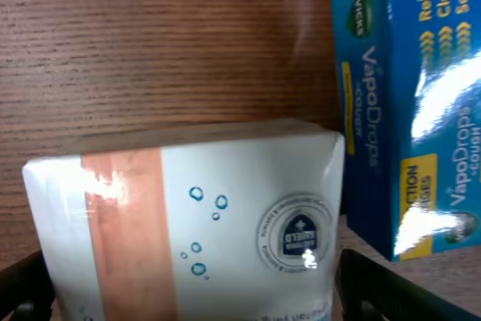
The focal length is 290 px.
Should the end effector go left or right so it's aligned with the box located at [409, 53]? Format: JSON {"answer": "right"}
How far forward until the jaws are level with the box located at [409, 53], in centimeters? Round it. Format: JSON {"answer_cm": 1}
